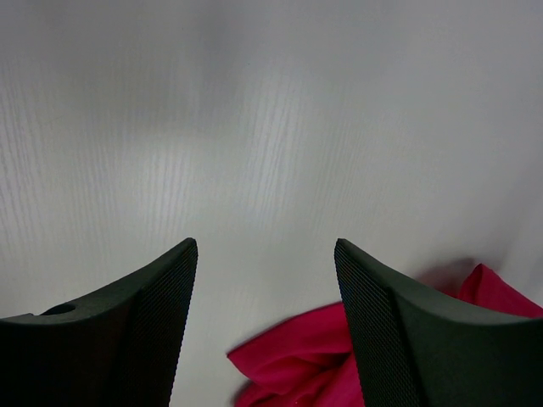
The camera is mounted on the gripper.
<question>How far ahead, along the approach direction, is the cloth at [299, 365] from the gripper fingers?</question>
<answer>The cloth at [299, 365] is 0.012 m ahead.</answer>
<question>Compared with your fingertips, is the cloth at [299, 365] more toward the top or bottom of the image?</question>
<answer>The cloth at [299, 365] is nearer the bottom of the image than the fingertips.</answer>
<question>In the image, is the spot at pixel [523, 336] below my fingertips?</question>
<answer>Yes.</answer>
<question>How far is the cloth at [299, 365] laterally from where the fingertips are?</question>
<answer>Roughly 0.032 m to the right.</answer>
